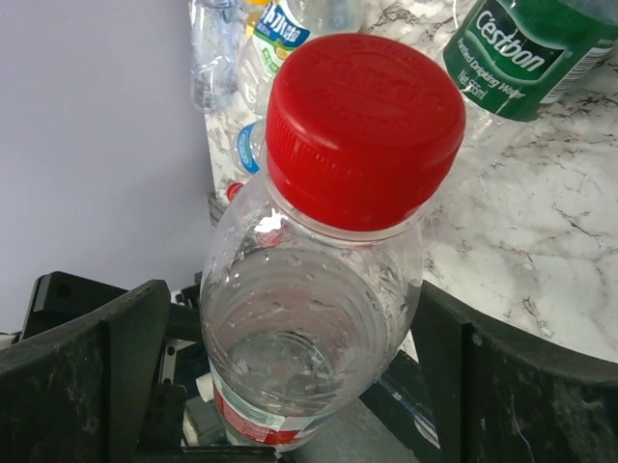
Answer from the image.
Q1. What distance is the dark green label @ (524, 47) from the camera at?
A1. approx. 18.1 centimeters

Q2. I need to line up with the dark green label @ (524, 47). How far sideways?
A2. 10.4 centimeters to the right

